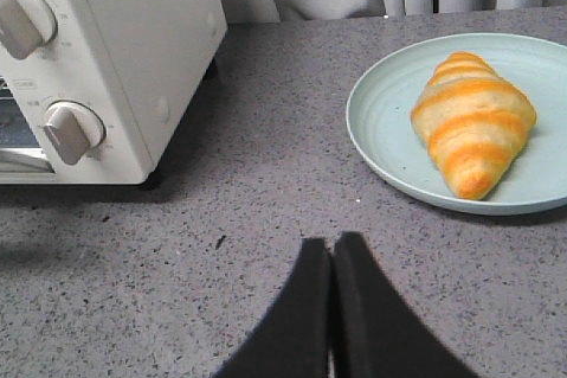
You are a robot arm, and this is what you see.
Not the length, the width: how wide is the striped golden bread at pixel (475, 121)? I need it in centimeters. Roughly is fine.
Best guess: 8cm.

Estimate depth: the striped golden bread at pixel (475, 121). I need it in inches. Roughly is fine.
Approximately 15in.

